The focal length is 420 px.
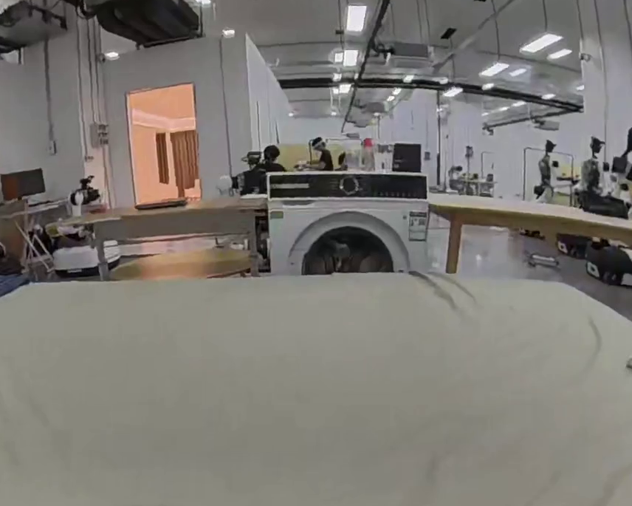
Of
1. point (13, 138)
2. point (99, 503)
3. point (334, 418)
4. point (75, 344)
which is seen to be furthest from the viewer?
point (13, 138)

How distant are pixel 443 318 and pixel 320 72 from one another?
8166 mm

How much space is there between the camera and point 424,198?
153.5 cm

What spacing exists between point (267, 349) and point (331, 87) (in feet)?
26.47

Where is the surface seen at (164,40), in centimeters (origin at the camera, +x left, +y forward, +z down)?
(216.7, 588.3, -344.9)

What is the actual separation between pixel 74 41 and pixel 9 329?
642.6 cm

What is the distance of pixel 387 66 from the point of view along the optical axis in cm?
787.9

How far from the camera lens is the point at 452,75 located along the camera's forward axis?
25.455ft

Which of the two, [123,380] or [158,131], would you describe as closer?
[123,380]

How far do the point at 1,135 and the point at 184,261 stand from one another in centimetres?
467.5

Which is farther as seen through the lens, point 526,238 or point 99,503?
point 526,238

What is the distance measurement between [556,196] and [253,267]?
5839 millimetres

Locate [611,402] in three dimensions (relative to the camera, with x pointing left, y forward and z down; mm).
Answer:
(-433, 487, 179)

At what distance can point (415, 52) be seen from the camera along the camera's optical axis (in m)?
7.77

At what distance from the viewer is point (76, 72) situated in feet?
17.69

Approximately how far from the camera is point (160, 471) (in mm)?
347

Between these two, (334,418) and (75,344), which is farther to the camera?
(75,344)

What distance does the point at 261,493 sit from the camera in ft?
1.07

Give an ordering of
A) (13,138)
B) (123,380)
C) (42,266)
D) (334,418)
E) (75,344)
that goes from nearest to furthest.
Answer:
(334,418), (123,380), (75,344), (42,266), (13,138)

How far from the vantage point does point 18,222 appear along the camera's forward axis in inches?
157.15

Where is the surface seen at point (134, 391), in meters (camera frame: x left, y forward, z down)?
(0.242, 0.501, 0.180)

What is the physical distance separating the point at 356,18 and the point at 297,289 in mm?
7190

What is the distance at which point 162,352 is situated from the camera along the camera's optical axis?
635mm
